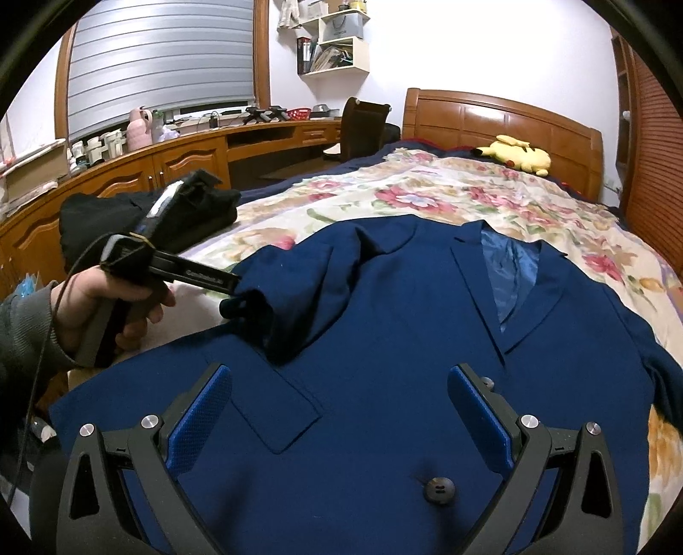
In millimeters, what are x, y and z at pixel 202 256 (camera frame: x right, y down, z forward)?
(-255, -73, 458)

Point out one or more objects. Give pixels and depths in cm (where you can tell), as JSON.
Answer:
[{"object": "button", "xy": [439, 490]}, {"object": "yellow plush toy", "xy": [515, 156], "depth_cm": 118.5}, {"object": "wooden headboard", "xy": [491, 120], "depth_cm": 129.1}, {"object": "navy blue suit jacket", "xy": [406, 342]}, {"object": "wooden desk", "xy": [179, 158], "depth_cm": 84.6}]

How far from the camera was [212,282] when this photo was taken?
0.22m

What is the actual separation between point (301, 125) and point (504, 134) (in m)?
1.30

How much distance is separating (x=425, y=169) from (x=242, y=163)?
0.91 meters

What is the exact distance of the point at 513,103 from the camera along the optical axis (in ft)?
3.80

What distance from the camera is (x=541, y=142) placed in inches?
45.36

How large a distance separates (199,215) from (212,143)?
2.345ft

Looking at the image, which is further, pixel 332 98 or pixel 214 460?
pixel 332 98

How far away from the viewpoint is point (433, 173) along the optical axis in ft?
3.52

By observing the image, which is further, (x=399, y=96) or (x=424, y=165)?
(x=399, y=96)

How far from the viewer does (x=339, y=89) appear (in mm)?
1813

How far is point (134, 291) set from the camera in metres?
0.18

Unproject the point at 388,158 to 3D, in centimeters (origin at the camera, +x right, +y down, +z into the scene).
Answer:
(26.4, -74.4, 132.2)

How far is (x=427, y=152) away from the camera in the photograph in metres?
1.42

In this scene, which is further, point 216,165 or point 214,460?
point 216,165

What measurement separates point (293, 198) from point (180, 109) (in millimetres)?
1246

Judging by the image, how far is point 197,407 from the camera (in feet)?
0.25
